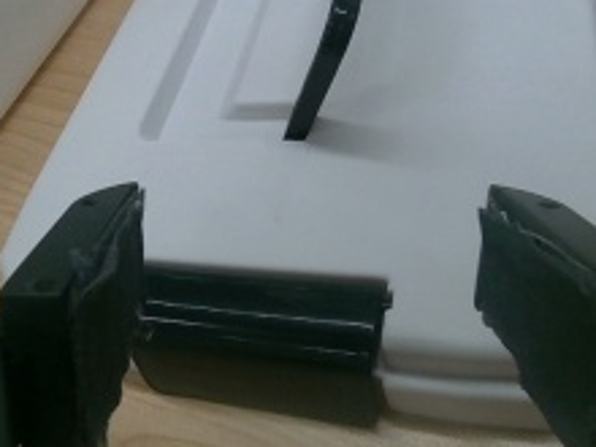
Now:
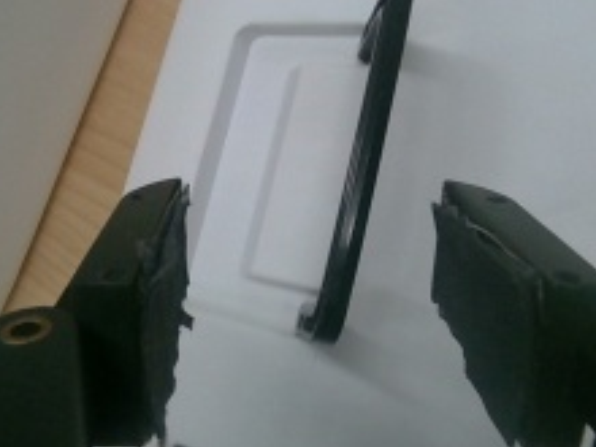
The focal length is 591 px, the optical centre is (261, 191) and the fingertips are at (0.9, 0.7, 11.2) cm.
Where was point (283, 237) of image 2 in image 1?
[266, 75]
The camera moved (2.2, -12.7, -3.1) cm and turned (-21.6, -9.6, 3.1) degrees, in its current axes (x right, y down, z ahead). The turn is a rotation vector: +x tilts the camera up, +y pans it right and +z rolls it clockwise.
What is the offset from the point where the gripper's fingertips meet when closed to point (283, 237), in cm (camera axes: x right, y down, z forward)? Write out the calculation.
In image 1: (266, 75)
Lens distortion: small
With the camera's turn undone = (266, 75) rotated by (21.6, 9.6, -3.1) degrees = (362, -196)
Parallax in y = -196 − 237 = -433 px
Pixels from centre = -196 − 191 = -387 px
Depth = (focal length × move down − pixels from centre × move ahead) / parallax = (591 × (-12.7) − (-387) × (-3.1)) / (-433) = (-7505.7 − 1199.7) / (-433) = -8705.4 / (-433) = 20.1 cm
Right of the camera = (x − centre x) × depth / focal length = (283 − 261) × 20.1 / 591 = 0.7 cm
Down from the camera = (y − centre y) × depth / focal length = (237 − 191) × 20.1 / 591 = 1.6 cm
From the fingertips = (right, down, depth) − fingertips = (0.7, 1.6, 20.1) − (0.9, 0.7, 11.2) = (-0.2, 0.9, 8.9) cm
Between the fingers? no
